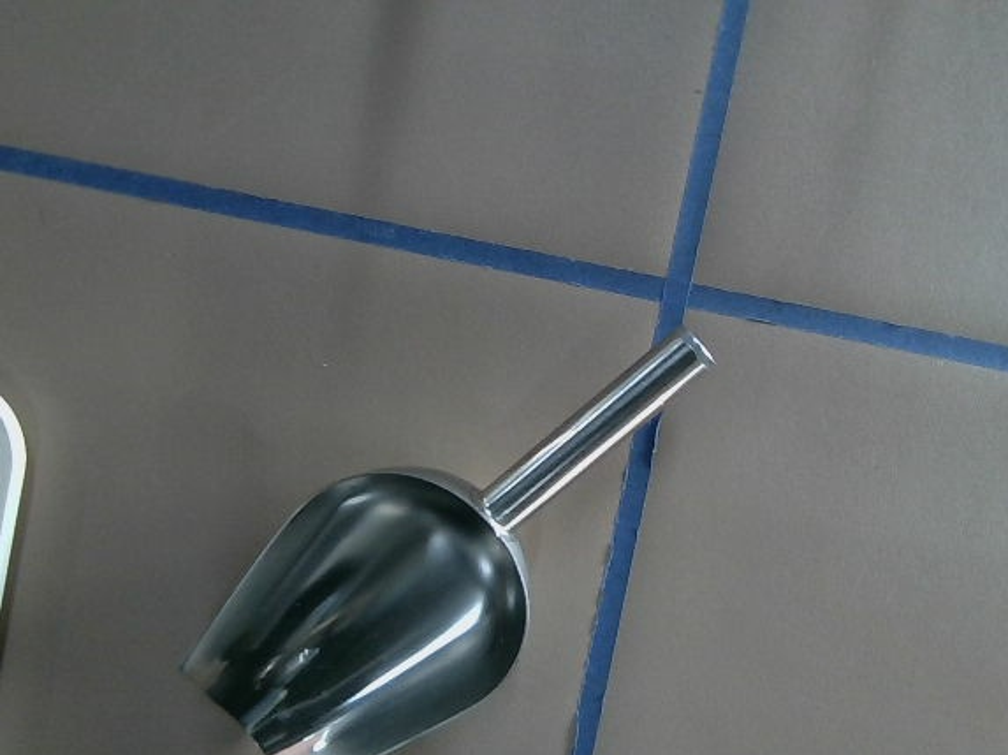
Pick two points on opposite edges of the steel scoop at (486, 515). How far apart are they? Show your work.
Real size ≈ 23.0 cm
Endpoints: (250, 733), (686, 331)
Size in the image = √((686 − 250)² + (733 − 331)²) = 593 px
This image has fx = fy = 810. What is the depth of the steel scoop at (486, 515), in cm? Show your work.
Distance = focal length × real size ÷ size in the image = 810 × 23.0 ÷ 593 = 31.4 cm
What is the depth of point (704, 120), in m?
0.326
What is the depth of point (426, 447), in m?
0.333
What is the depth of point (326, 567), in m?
0.300
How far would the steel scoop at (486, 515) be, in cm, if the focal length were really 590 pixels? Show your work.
Distance = focal length × real size ÷ size in the image = 590 × 23.0 ÷ 593 = 22.9 cm
